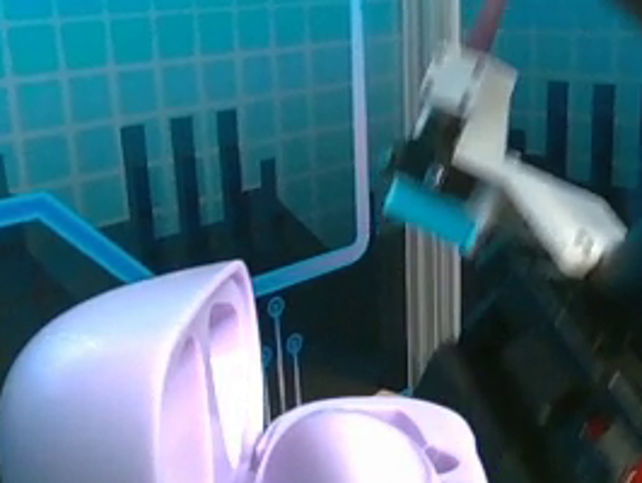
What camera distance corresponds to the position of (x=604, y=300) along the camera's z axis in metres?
0.226

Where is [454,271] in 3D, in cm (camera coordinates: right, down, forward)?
(13.0, 2.9, 90.3)

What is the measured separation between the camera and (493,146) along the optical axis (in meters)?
0.262

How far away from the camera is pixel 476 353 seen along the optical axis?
9.54 inches

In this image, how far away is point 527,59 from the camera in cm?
80.7

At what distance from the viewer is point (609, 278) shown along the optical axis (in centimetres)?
22.8

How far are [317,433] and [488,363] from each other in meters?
0.181

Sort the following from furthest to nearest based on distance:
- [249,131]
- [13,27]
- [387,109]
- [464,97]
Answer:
[387,109], [249,131], [13,27], [464,97]

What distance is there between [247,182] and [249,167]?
1.2 cm

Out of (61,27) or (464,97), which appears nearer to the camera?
(464,97)

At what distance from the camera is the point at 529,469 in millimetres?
224

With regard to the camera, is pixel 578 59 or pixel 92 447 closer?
pixel 92 447

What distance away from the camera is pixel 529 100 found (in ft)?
2.669

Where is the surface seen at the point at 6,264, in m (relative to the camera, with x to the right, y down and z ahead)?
(-0.202, 0.015, 0.613)

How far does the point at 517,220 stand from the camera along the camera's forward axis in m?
0.253

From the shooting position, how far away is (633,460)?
194 millimetres

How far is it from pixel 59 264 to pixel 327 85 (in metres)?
0.283

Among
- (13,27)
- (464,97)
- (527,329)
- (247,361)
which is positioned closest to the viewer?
(247,361)

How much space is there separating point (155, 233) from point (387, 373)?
32.0 cm

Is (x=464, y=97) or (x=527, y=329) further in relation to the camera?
(x=464, y=97)

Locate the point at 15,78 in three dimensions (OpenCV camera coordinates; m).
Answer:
(-0.192, -0.103, 0.601)

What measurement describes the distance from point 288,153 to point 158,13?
16.7 cm

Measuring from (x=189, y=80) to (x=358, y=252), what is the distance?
9.66 inches
